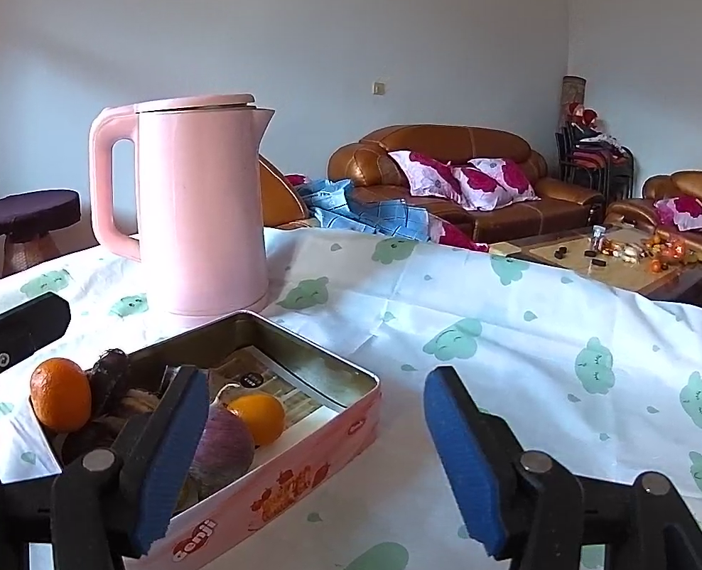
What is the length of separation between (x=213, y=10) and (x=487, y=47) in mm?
2339

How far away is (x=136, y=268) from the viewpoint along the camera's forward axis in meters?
0.513

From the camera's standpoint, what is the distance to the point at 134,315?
1.414 feet

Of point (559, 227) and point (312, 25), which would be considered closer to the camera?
point (312, 25)

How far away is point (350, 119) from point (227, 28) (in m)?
1.035

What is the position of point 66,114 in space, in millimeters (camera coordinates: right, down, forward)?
(-1536, -916, 1870)

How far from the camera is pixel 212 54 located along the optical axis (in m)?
2.189

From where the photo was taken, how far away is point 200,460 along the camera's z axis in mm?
217

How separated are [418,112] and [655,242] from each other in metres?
1.986

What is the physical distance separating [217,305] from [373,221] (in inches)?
47.71

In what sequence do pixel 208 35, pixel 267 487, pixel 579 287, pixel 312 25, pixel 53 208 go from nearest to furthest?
pixel 267 487 → pixel 579 287 → pixel 53 208 → pixel 208 35 → pixel 312 25

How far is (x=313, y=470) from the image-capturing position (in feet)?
0.794

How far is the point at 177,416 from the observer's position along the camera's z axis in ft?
0.318

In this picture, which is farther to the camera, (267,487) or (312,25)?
(312,25)

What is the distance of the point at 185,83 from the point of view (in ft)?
7.139

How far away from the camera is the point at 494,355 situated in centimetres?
39.3

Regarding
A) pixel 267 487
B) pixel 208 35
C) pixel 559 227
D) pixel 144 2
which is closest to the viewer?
pixel 267 487

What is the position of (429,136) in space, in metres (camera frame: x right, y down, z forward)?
(0.566, -1.034, 2.922)

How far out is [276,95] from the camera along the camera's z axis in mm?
2497

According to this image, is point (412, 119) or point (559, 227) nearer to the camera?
point (559, 227)

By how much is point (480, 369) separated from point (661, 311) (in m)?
0.216

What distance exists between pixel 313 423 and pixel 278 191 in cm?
114.8

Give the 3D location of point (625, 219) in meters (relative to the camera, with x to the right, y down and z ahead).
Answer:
(2.160, -0.470, 2.900)
